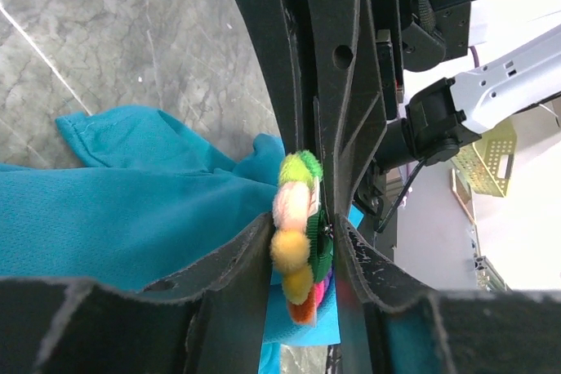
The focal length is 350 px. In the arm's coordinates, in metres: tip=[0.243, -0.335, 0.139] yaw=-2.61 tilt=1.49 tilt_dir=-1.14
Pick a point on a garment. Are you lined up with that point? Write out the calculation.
Garment: pixel (117, 220)
Where the gripper would land if lowered straight down: (153, 276)
Error right in the image ≈ -0.047 m
Error up in the image ≈ 0.005 m
Image right, in the arm's axes = (cos(yaw), sin(yaw)) = (cos(-2.61), sin(-2.61)) = (-0.862, -0.507)
Image up, in the arm's axes = (-sin(yaw), cos(yaw)) = (0.507, -0.862)
Move = error right × image right + error up × image up = -0.047 × (-0.862, -0.507) + 0.005 × (0.507, -0.862) = (0.043, 0.020) m
Goal = tip + move = (0.243, -0.335) + (0.043, 0.020) = (0.286, -0.315) m
Length of the move = √(0.043² + 0.020²) = 0.047 m
Lined up (within 0.02 m)? 0.047 ≥ 0.02, so no
